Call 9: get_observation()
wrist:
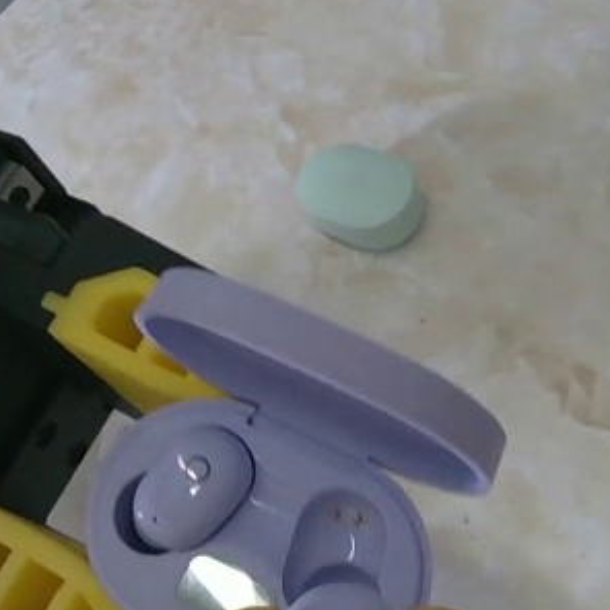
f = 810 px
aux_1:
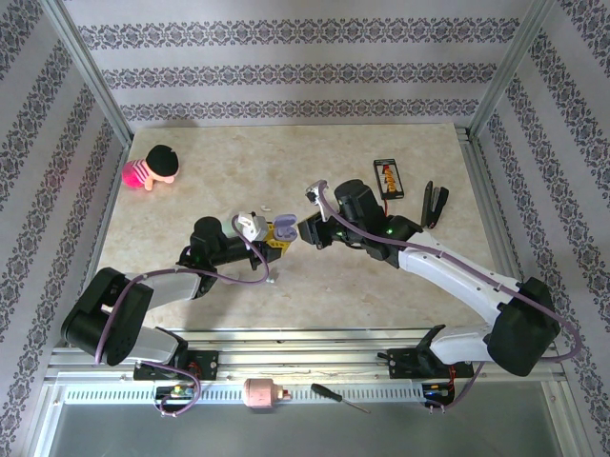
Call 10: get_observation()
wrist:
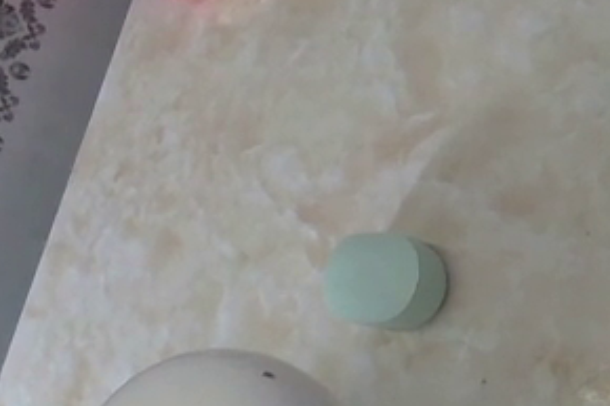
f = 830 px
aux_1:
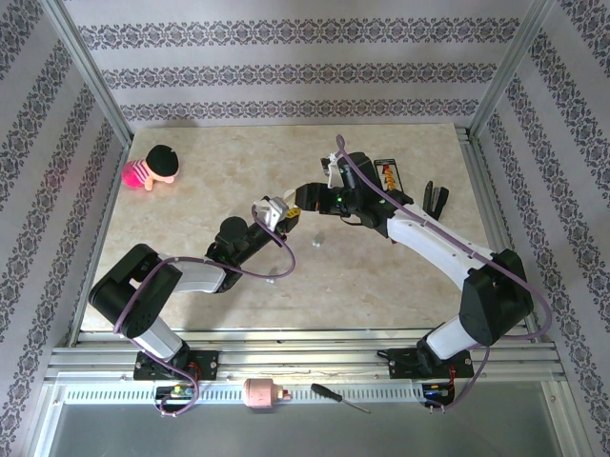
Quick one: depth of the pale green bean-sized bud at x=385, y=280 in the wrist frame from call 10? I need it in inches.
Roughly 14.0 in.
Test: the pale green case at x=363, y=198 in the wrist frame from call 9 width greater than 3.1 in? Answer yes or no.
No
